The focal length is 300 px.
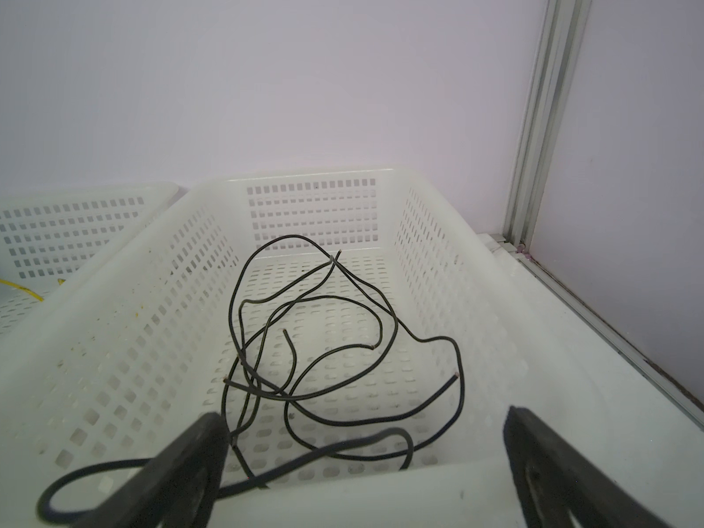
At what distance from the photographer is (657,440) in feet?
0.637

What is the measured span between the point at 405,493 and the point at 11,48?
0.482 m

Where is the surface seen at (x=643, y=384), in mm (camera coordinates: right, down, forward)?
(229, 88, 226)

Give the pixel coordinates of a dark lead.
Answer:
(227, 461)

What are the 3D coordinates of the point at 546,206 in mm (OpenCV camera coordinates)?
(277, -77, 409)

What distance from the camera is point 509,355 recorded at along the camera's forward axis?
0.496 feet

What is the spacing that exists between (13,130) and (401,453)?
1.610ft

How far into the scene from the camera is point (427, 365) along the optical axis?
242mm

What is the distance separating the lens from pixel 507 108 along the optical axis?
14.94 inches

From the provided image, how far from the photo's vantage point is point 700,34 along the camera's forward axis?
8.70 inches

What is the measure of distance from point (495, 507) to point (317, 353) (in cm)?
19.1

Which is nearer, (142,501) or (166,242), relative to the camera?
(142,501)

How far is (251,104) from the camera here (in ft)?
1.127

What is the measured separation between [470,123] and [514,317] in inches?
12.43

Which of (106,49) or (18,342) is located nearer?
(18,342)

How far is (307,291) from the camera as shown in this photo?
0.331 m

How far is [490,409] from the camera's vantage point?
16.2 centimetres

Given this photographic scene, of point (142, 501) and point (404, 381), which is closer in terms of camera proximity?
point (142, 501)
